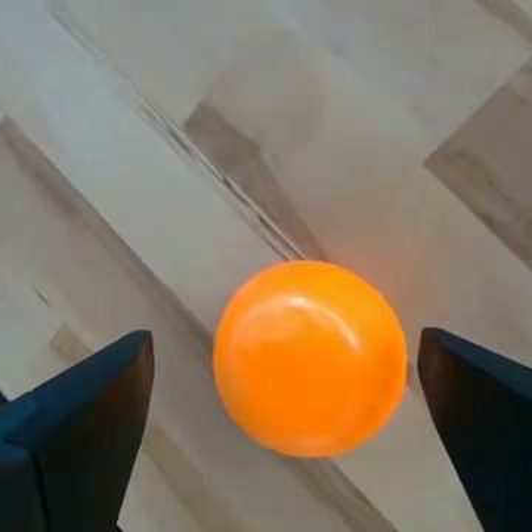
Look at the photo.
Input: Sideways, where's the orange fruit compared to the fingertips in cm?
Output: Right by 0.5cm
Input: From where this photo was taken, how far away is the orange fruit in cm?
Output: Around 10.7cm
